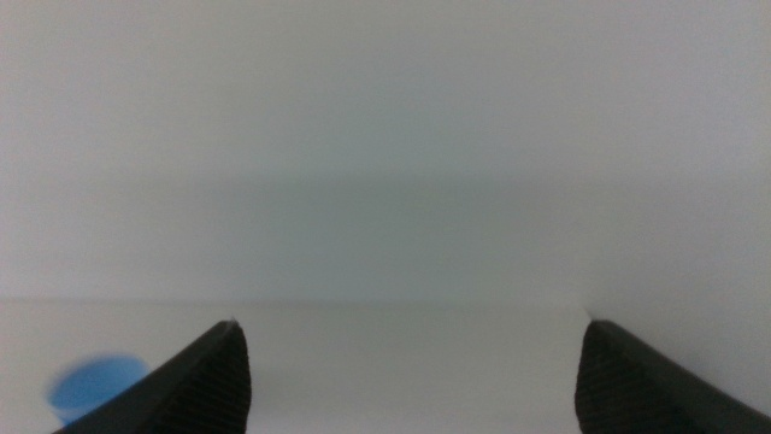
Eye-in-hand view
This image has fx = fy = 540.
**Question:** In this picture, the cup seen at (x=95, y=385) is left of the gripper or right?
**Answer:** left

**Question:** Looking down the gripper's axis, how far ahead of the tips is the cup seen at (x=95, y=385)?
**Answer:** about 28.2 centimeters

